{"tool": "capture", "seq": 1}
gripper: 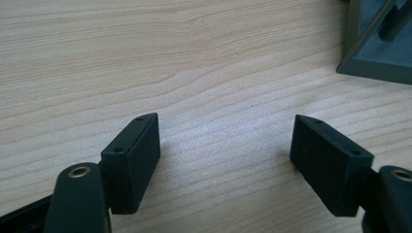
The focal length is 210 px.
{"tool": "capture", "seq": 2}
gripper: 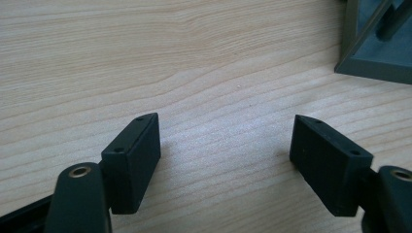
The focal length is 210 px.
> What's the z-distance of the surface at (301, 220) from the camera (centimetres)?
9.9
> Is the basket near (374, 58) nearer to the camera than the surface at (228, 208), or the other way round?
surface at (228, 208)
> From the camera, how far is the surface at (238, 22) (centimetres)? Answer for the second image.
16.2
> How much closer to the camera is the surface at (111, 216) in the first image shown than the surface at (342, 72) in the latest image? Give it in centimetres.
5.0
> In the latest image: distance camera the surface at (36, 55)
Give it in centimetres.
14.3
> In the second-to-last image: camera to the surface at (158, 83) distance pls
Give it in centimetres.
13.4
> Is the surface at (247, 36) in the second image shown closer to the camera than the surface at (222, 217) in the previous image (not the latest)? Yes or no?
no
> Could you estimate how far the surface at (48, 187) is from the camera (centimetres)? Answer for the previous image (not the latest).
10.4
